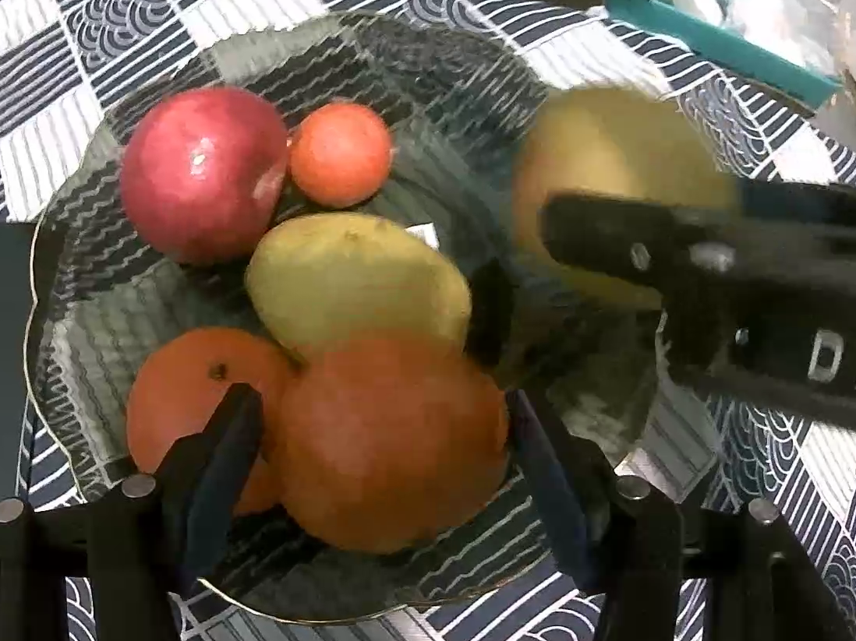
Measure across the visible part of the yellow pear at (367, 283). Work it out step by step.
True span ~ 7.1 cm
Edges: (249, 295), (463, 274)
Apparent span = sqrt((463 - 249)**2 + (295 - 274)**2) = 215 px
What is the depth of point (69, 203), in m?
0.198
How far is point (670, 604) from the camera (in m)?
0.044
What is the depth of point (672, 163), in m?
0.118
